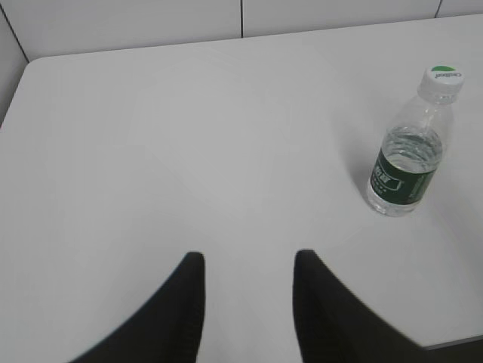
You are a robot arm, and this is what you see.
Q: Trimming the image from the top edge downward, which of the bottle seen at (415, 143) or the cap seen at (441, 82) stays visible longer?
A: the bottle
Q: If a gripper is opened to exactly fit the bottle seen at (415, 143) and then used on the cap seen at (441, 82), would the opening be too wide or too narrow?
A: too wide
